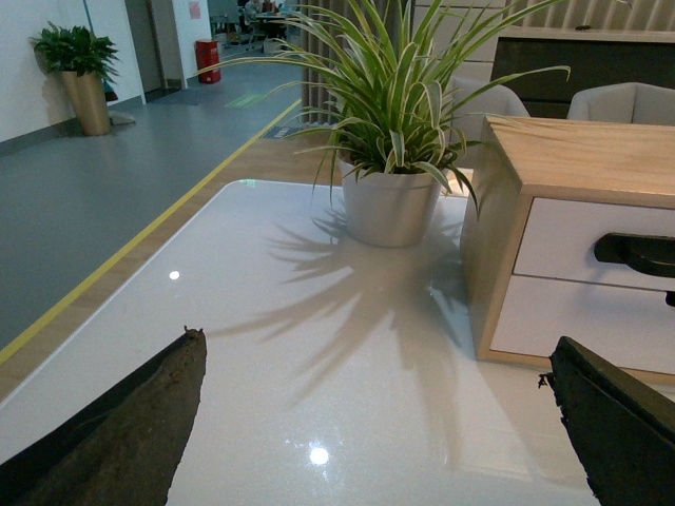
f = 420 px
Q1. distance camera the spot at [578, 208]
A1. 36.0 cm

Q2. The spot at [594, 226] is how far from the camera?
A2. 36.5 cm

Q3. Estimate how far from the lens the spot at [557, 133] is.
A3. 51.0 cm

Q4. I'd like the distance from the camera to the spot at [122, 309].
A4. 54.0 cm

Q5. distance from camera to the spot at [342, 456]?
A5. 37.3 cm

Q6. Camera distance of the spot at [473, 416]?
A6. 41.1 cm

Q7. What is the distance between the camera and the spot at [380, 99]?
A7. 57.5 cm

